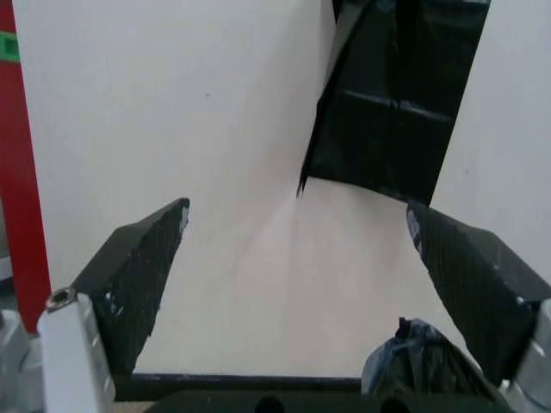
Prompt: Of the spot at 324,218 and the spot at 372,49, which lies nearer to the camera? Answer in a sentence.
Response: In this photo, of the spot at 324,218 and the spot at 372,49, the one closer to the camera is the spot at 372,49.

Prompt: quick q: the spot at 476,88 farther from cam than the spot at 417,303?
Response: No

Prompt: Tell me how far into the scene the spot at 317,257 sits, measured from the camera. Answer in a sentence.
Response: The distance between the camera and the spot at 317,257 comes out to 57 centimetres.

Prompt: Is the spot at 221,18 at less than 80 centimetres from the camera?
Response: Yes

